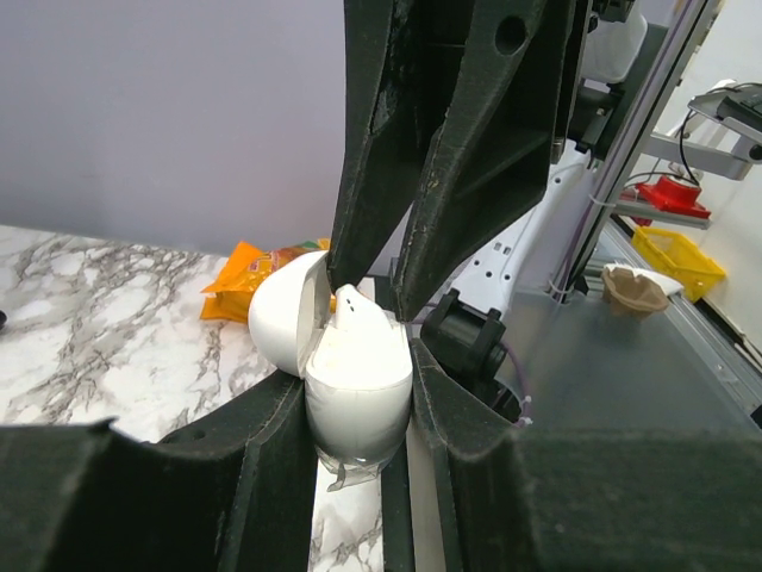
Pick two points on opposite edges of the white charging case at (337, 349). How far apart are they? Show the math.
Real span ≈ 4.8 cm
Opposite edges: (286, 266), (397, 445)
Span in the image = √((397 − 286)² + (445 − 266)²) = 211 px
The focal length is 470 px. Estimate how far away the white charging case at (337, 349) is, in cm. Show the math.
Depth = focal length × real span ÷ span in the image = 470 × 4.8 ÷ 211 = 10.7 cm
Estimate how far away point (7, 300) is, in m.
0.56
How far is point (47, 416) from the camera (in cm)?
45.1
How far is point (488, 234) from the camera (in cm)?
16.1
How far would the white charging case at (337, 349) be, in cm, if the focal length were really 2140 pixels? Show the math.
Depth = focal length × real span ÷ span in the image = 2140 × 4.8 ÷ 211 = 48.7 cm
